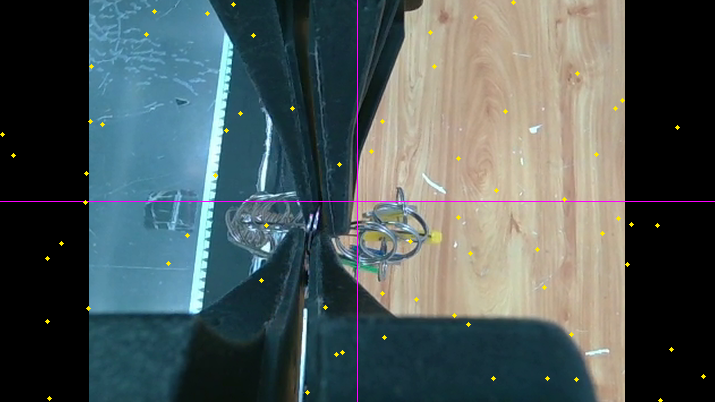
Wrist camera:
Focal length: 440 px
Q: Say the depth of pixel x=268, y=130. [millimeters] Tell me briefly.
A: Around 501 mm.
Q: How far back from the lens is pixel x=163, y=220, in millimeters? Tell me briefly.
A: I'd estimate 481 mm.
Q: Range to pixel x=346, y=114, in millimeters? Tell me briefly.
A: 115 mm from the camera.
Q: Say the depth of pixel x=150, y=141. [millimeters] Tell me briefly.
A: The depth is 492 mm.
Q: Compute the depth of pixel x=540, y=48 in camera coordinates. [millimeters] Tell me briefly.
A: It's roughly 541 mm from the lens.
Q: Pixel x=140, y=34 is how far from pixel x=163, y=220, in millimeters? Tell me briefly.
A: It's about 230 mm.
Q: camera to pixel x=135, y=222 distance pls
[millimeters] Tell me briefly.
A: That's 479 mm.
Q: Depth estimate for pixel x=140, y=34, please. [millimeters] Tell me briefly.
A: About 509 mm.
